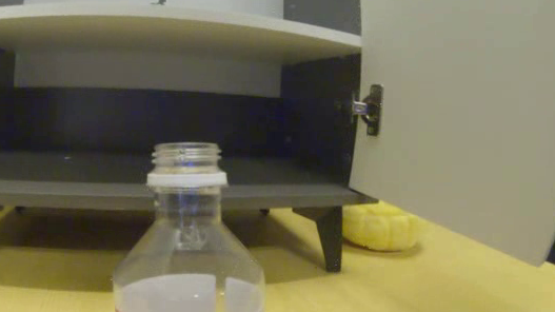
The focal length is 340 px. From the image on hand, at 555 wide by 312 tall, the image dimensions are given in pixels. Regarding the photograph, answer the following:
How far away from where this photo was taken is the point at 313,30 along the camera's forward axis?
0.34 metres

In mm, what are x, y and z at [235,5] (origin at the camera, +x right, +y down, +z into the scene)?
(-64, -329, 592)

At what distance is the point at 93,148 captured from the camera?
48.1cm

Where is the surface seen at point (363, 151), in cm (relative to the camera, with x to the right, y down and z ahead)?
(10.4, -0.6, 39.2)

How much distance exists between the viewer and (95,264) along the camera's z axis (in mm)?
366

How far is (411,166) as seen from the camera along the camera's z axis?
324mm

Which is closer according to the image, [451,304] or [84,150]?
[451,304]

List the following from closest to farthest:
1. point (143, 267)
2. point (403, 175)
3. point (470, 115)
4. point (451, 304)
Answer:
point (143, 267) → point (470, 115) → point (403, 175) → point (451, 304)

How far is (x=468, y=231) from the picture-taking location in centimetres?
25.3

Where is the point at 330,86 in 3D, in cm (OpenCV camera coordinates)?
(7.7, -10.7, 45.9)

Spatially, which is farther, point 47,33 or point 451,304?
point 451,304

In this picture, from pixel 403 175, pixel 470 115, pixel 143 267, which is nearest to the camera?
pixel 143 267

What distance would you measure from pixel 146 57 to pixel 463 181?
1.601ft

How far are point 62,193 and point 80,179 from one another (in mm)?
53

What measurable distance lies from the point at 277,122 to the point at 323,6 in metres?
0.25

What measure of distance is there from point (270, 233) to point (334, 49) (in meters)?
0.35

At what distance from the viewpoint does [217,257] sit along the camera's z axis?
0.12 meters

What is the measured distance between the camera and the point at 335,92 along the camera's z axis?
0.45 m

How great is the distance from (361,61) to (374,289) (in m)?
0.33

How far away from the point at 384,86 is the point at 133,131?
15.15 inches

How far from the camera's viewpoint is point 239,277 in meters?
0.12

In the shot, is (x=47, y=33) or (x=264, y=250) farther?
(x=264, y=250)

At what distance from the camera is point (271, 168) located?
18.68 inches
